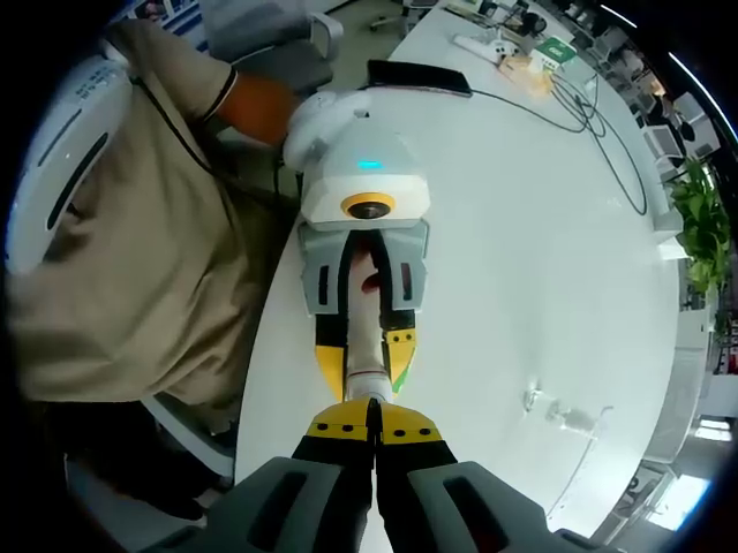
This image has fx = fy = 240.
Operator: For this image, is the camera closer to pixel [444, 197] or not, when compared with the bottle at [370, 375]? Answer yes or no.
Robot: no
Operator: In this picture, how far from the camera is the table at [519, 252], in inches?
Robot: 10.3 inches
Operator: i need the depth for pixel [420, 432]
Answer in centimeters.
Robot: 7.9 centimeters
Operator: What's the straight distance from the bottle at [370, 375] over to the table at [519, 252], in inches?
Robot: 9.1 inches
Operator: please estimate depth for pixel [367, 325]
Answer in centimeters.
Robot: 23.2 centimeters
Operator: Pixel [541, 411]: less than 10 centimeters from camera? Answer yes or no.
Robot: no
